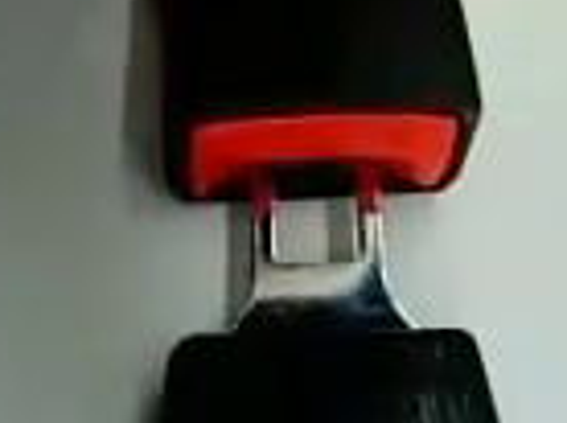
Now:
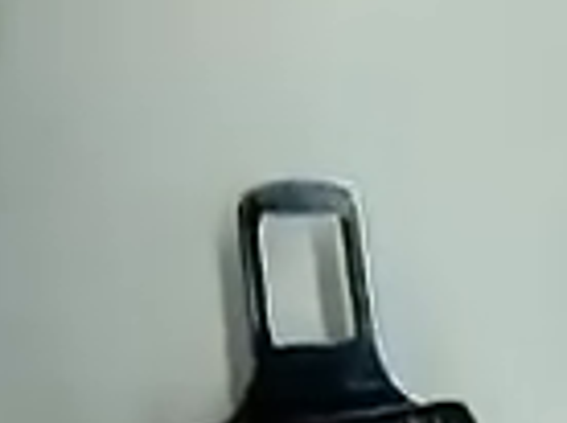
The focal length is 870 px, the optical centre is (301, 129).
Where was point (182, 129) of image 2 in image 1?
out of view
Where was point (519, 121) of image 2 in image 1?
out of view
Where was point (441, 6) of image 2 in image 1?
out of view
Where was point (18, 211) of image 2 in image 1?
out of view
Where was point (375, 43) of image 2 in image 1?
out of view
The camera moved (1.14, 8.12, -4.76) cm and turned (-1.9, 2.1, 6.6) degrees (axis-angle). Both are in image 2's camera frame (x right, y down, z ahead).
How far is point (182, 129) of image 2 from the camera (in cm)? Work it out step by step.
In image 1: out of view, so can't triangulate
Estimated depth ≈ 17.0 cm
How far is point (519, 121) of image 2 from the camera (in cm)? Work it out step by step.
In image 1: out of view, so can't triangulate
Estimated depth ≈ 17.7 cm
